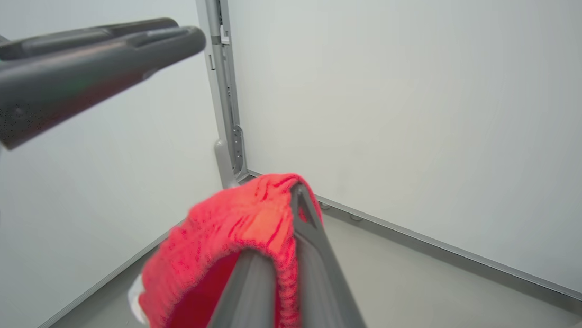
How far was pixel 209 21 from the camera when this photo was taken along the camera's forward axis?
584 mm

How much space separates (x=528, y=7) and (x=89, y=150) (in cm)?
73.5

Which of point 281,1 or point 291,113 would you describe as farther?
point 291,113

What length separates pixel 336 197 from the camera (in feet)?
2.418

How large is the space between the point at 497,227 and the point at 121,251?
803 millimetres

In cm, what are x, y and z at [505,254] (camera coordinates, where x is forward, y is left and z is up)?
(55.9, -45.9, -19.3)

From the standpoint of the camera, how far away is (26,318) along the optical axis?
413mm

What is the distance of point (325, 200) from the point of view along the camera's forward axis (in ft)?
2.494

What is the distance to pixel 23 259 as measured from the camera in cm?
38.8

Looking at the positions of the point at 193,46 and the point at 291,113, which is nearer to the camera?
the point at 193,46

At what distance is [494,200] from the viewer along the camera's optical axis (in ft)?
1.719

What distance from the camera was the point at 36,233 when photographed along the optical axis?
39.7cm

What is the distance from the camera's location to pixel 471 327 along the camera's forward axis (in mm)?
531

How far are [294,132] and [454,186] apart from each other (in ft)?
1.282

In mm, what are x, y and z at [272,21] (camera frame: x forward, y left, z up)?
(594, 43, 327)

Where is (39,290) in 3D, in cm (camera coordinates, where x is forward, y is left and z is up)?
(42.1, 45.1, -22.8)

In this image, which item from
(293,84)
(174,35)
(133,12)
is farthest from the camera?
(293,84)

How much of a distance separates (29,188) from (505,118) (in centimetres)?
79.4

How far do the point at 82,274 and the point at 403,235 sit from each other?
780 millimetres

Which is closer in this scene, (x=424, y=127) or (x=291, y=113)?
(x=424, y=127)

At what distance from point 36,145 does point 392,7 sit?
63.1 centimetres

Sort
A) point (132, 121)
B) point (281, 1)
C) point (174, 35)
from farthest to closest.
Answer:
point (281, 1) > point (132, 121) > point (174, 35)

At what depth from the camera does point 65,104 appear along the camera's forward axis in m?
0.090
